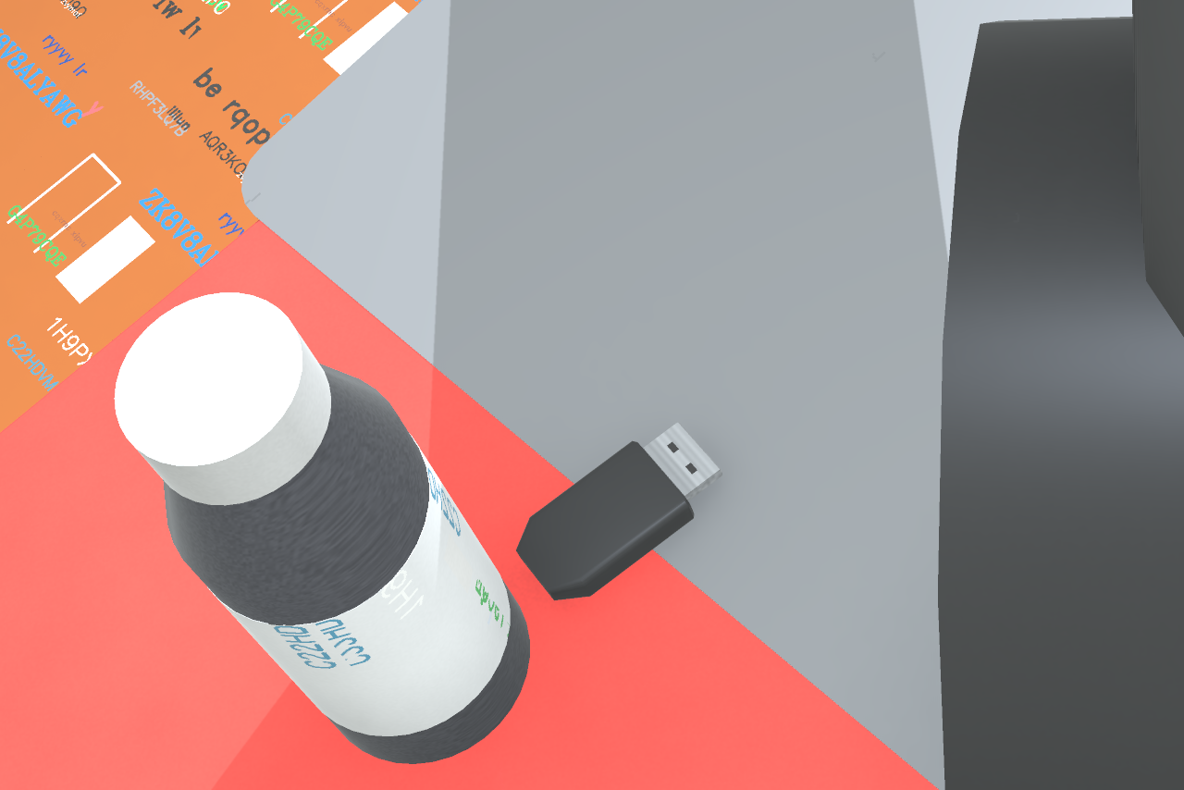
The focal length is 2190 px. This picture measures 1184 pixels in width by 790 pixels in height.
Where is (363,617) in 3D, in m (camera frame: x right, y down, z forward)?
(-0.037, 0.036, 0.359)

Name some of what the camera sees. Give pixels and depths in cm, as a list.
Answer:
- plug (616, 514): 42.0 cm

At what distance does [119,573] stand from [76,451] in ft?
0.108

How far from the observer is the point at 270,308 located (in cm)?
33.3

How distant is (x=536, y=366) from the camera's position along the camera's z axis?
0.450 m

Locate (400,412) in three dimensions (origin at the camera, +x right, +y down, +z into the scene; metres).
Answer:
(-0.040, 0.004, 0.452)

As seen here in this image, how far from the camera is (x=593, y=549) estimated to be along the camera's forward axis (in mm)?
418

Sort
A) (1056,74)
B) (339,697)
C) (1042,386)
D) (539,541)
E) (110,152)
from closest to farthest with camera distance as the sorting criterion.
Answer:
(1042,386) → (1056,74) → (339,697) → (539,541) → (110,152)

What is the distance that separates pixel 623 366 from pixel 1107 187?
0.775 feet

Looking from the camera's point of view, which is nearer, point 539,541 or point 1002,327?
point 1002,327

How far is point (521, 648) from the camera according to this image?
0.413m

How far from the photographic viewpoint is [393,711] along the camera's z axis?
0.390 m

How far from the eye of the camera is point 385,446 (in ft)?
1.147

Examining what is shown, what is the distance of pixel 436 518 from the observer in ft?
1.199

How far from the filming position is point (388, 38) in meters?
0.503

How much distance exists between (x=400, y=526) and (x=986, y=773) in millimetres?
155

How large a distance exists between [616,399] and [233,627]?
0.292ft

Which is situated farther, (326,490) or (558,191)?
(558,191)
